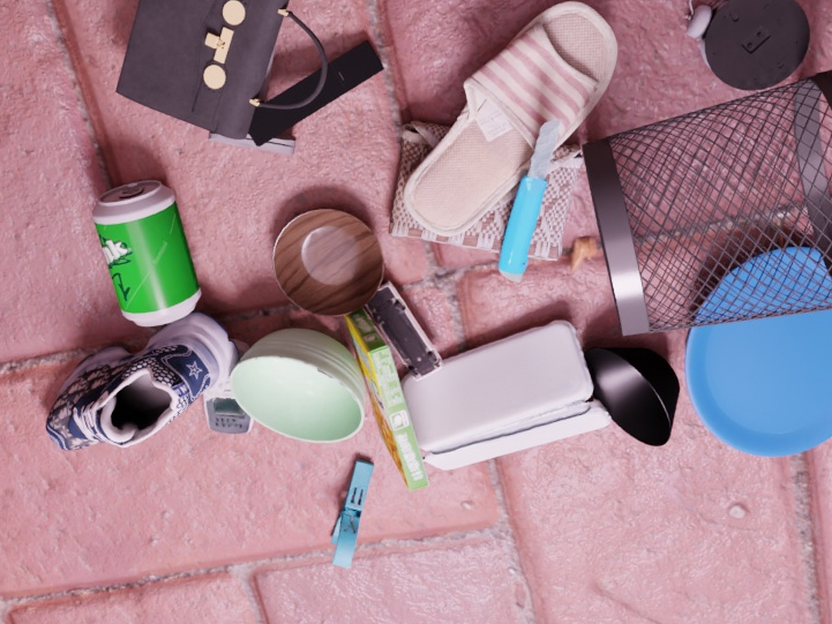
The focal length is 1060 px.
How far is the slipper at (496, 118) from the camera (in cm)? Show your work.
Edges: (410, 215), (608, 23)
Real size across the line of sight ~ 26.4 cm
Apparent size = sqrt((608 - 410)**2 + (215 - 23)**2) = 276 px
Depth = focal length * real size / apparent size = 1060 * 26.4 / 276 = 101.4 cm
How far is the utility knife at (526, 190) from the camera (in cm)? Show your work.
Edges: (548, 120), (508, 279)
Real size across the line of sight ~ 15.9 cm
Apparent size = sqrt((548 - 508)**2 + (279 - 120)**2) = 164 px
Depth = focal length * real size / apparent size = 1060 * 15.9 / 164 = 102.8 cm
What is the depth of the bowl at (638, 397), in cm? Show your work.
Edges: (644, 347), (644, 443)
Real size across the line of sight ~ 10.2 cm
Apparent size = 443 - 347 = 96 px
Depth = focal length * real size / apparent size = 1060 * 10.2 / 96 = 112.6 cm
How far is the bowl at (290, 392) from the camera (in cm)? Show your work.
Edges: (229, 384), (365, 384)
Real size across the line of sight ~ 14.7 cm
Apparent size = 365 - 229 = 136 px
Depth = focal length * real size / apparent size = 1060 * 14.7 / 136 = 114.6 cm
